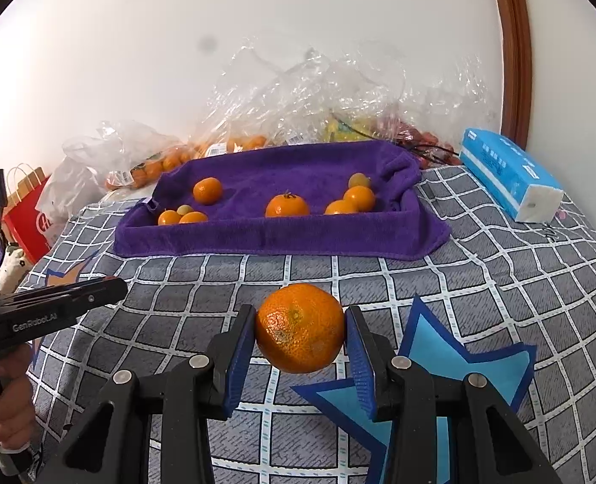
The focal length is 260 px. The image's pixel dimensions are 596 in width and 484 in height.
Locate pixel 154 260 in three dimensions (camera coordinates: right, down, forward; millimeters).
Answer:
(-163, 21, 266)

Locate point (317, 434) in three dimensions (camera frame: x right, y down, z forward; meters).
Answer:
(0.010, 0.104, 0.115)

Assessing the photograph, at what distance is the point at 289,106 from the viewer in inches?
17.11

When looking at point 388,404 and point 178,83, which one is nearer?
point 388,404

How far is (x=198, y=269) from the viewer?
248 millimetres

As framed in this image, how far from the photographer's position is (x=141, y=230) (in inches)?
10.28

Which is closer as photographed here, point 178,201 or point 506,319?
point 506,319

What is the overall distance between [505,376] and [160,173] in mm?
610

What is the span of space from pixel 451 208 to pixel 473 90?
0.932 ft

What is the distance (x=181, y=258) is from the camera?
26.1 cm

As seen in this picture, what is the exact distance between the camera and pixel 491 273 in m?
0.181

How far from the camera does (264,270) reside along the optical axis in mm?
236

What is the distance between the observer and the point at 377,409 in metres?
0.061

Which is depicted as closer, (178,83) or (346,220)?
(346,220)

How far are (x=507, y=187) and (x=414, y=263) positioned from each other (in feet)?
0.556

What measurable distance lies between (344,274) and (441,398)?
0.523ft

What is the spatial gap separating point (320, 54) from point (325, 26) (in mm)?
64

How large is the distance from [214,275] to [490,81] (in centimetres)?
66.0

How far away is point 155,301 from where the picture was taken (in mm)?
220

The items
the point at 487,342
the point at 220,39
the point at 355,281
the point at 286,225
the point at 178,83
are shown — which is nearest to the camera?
the point at 487,342

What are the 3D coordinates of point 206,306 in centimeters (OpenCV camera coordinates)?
(-7.8, 5.4, 21.0)

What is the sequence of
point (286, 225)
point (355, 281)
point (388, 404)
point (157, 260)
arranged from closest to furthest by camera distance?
point (388, 404) → point (355, 281) → point (286, 225) → point (157, 260)

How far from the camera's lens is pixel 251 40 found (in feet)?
1.323
